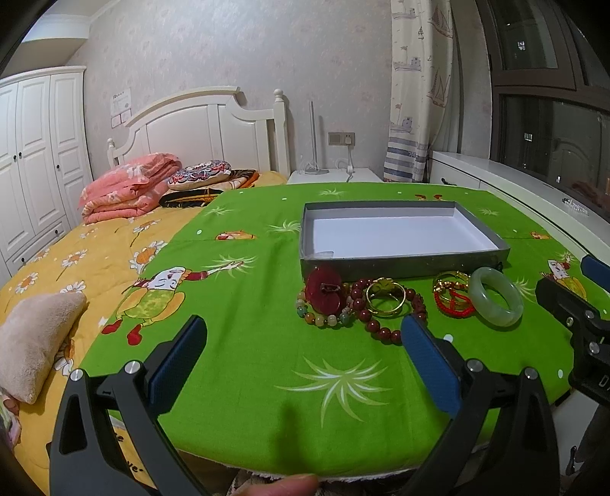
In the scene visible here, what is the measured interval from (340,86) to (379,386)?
1.57 meters

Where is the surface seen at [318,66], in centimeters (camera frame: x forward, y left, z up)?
(115.1, -8.6, 116.7)

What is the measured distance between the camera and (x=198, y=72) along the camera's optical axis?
115.4 cm

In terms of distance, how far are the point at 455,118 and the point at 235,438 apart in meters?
1.31

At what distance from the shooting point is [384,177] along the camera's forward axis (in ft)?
4.06

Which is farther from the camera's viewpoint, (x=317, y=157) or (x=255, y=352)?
(x=317, y=157)

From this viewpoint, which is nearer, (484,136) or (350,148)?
(484,136)

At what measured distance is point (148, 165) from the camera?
114.6 cm

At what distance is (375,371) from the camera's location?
0.536 ft

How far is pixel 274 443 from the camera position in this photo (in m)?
0.12

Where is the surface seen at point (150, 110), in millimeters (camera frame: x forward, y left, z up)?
(1229, 1144, 1043)

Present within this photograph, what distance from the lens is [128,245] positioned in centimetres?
77.3

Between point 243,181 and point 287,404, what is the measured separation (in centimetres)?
125.5

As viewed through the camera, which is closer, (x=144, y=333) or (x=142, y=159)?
(x=144, y=333)

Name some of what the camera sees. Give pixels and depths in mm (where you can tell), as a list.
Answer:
- yellow bed (76, 267)
- gold bangle (386, 296)
- green cloth (248, 343): 197 mm
- pale green jade bangle (496, 296)
- red bead bracelet (381, 330)
- beige cushion (31, 343)

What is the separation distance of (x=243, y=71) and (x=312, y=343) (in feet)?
5.38

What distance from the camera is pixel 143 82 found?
1.15 meters

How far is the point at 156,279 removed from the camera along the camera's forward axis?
0.930ft
